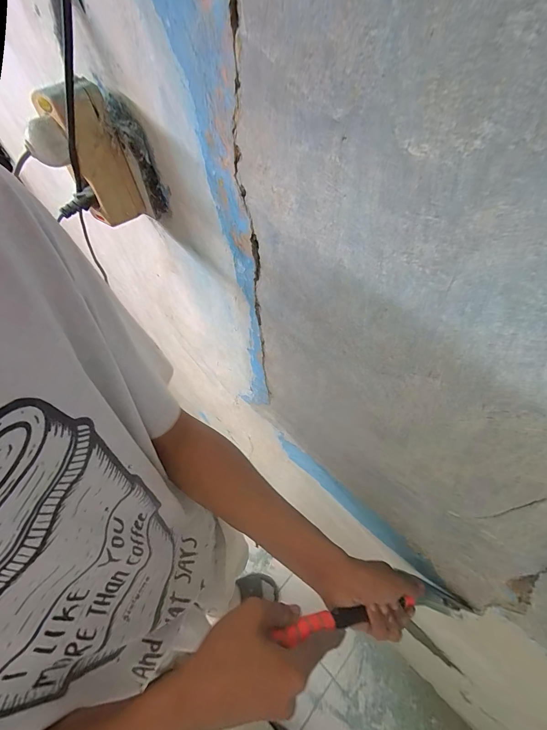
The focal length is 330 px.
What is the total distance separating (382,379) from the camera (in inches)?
10.56

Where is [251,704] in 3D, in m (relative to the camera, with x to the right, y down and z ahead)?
(-0.017, 0.265, 0.254)

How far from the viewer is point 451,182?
146 mm

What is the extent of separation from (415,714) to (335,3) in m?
1.533

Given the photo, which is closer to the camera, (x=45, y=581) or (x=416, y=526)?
(x=45, y=581)

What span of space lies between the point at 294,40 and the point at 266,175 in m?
0.072

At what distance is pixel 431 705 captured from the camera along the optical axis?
987 mm

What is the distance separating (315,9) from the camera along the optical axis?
141 mm

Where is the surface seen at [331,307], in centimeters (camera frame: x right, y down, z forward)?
(4.6, -4.6, 25.7)

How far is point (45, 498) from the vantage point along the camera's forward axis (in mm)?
225

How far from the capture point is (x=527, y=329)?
163 millimetres

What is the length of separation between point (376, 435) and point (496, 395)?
142 millimetres

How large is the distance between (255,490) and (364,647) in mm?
1105

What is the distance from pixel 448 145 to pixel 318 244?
0.318 ft

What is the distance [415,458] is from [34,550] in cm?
31.2

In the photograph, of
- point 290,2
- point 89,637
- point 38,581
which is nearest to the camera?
point 290,2

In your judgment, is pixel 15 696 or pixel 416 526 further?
pixel 416 526

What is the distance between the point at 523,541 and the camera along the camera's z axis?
269 mm

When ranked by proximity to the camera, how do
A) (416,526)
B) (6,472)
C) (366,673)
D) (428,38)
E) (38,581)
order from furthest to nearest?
(366,673) → (416,526) → (38,581) → (6,472) → (428,38)

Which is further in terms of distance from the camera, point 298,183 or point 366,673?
point 366,673

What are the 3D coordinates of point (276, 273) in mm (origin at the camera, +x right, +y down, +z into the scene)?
(2, -79, 280)

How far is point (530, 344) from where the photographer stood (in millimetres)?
166

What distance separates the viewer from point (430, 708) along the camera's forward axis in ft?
3.227
